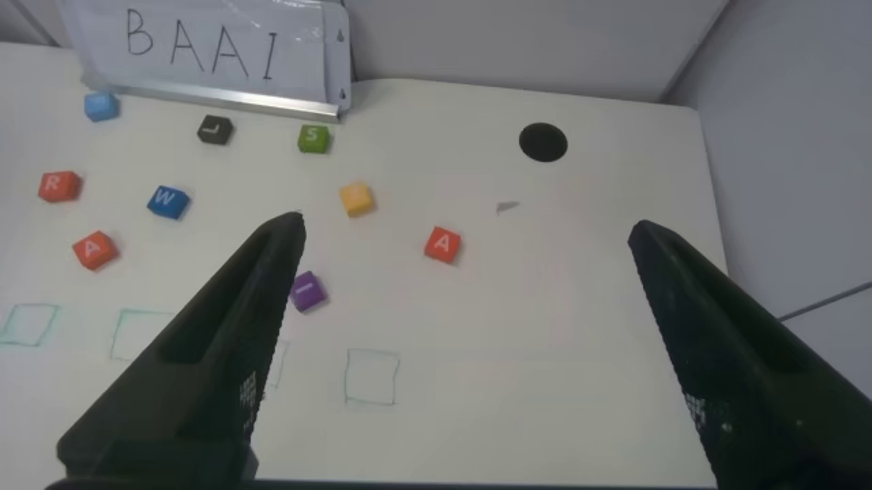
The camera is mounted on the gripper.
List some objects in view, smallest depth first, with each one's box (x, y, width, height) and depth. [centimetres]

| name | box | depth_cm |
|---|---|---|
| purple letter cube | [290, 271, 36, 41] | 43.7 |
| red letter cube | [74, 231, 45, 40] | 45.2 |
| red letter cube | [425, 227, 36, 36] | 46.2 |
| blue letter cube | [147, 185, 42, 34] | 47.7 |
| yellow cube | [339, 181, 34, 37] | 48.2 |
| red letter cube | [38, 172, 42, 31] | 48.3 |
| white sign board | [60, 0, 292, 110] | 49.9 |
| green letter cube | [298, 125, 32, 29] | 51.4 |
| black letter cube | [198, 116, 35, 30] | 51.7 |
| blue letter cube | [84, 91, 36, 31] | 52.9 |

